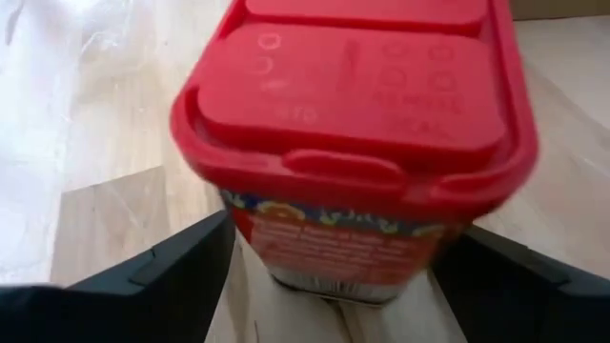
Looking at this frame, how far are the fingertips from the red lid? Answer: Approx. 0.066 m.
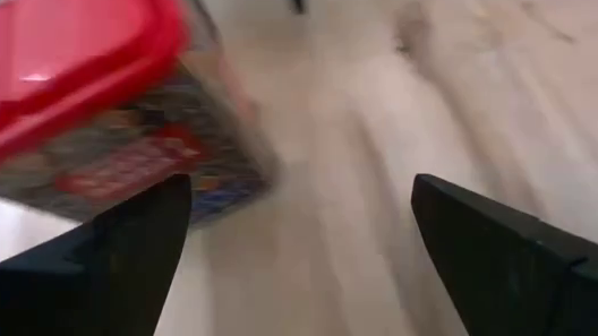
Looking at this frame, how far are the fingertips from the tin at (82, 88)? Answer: Approx. 0.067 m.
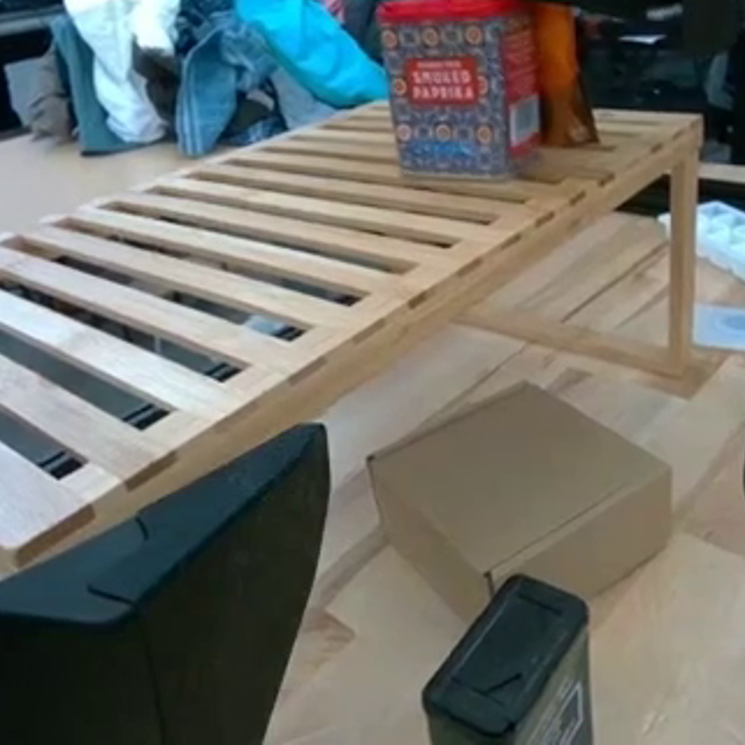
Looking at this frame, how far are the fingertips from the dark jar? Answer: Approx. 0.151 m.
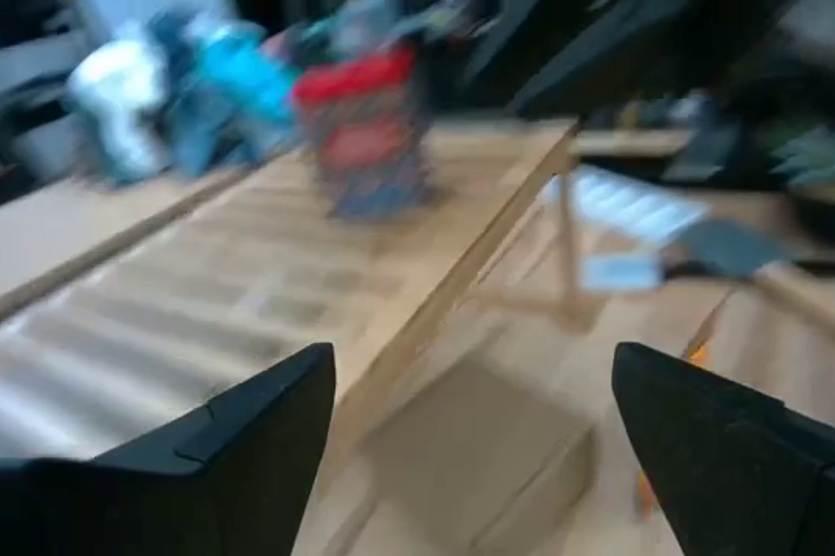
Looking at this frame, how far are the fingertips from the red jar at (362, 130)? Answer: Approx. 0.200 m.
